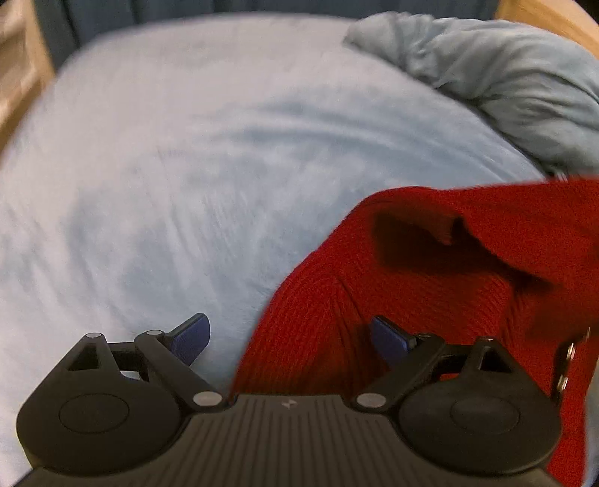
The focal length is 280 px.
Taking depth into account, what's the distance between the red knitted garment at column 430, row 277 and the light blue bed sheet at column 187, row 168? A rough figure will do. It's about 20 cm.
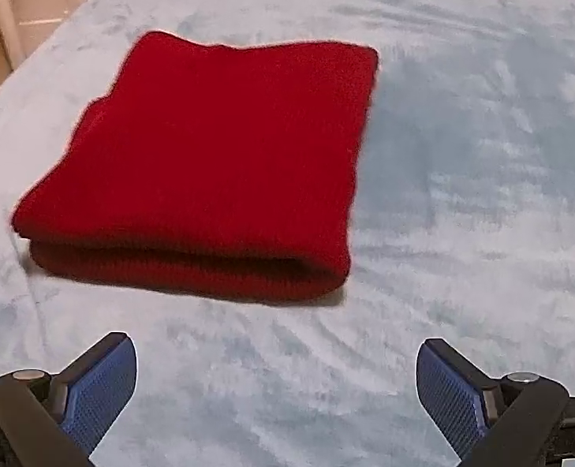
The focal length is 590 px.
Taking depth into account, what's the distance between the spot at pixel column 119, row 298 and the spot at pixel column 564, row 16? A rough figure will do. It's about 77 cm.
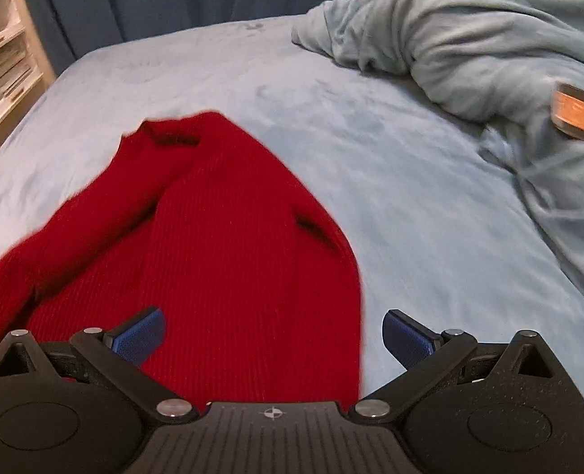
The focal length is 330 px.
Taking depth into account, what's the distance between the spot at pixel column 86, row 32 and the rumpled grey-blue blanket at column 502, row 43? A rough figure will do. It's about 133 cm.
